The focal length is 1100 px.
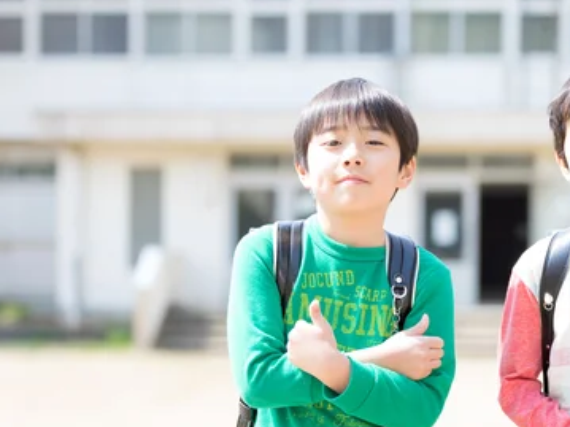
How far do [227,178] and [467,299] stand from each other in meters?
4.65

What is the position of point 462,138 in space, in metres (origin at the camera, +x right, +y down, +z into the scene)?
(2.93, -1.23, 18.04)

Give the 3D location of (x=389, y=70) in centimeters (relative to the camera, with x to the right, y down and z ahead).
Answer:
(185, -252, 1943)

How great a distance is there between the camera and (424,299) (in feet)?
7.79

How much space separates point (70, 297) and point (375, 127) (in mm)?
17150

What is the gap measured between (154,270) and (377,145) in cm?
1448

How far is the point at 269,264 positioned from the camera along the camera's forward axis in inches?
94.1

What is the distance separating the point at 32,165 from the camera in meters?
21.3

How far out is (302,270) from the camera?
237 centimetres

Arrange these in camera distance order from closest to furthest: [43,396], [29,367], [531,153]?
[43,396] → [29,367] → [531,153]

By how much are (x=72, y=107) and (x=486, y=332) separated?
8.76 m

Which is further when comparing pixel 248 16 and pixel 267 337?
pixel 248 16

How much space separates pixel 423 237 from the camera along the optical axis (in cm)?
1901

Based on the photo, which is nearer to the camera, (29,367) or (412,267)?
(412,267)

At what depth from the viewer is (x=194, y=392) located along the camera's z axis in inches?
460

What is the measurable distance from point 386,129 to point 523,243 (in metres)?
19.4

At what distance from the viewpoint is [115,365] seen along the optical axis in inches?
556

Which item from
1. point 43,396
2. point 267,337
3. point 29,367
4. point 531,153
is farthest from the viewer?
point 531,153

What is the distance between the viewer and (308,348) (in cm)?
215

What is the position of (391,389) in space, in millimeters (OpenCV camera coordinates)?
(214, 354, 2193)

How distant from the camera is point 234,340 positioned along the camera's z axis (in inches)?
93.3

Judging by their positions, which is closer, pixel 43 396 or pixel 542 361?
pixel 542 361

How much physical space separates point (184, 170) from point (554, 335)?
55.6 ft
